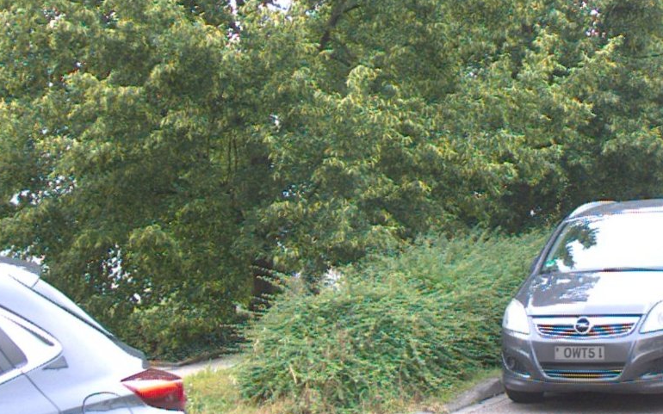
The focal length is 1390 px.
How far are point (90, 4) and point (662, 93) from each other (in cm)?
1283

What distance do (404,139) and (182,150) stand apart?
2.39 m

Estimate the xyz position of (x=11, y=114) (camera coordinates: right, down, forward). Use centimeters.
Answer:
(-337, -94, 1464)

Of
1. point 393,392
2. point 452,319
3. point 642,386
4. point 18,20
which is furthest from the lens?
point 18,20

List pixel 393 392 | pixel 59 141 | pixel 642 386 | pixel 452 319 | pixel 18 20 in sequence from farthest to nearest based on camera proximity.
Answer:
pixel 18 20 > pixel 59 141 > pixel 452 319 > pixel 393 392 > pixel 642 386

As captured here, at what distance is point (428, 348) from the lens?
11802 mm

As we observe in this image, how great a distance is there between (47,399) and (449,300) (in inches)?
369

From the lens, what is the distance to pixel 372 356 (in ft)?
38.1

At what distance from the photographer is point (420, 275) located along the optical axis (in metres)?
13.0

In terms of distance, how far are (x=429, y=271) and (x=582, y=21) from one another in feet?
35.7

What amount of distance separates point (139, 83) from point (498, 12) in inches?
169

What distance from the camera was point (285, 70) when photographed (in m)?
14.3

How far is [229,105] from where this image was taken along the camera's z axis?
14.5 m

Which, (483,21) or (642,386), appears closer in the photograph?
(642,386)

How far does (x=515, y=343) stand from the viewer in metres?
11.0

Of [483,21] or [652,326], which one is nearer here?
[652,326]

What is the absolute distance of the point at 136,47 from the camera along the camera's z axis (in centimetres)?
1420

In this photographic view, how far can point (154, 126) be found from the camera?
14.4 metres

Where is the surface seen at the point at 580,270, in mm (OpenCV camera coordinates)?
(2070, 502, 11526)

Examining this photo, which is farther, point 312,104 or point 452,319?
point 312,104

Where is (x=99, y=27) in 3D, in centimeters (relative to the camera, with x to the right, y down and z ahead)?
(-243, -178, 1454)

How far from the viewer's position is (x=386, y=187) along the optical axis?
1448cm

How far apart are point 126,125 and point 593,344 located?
5758 millimetres
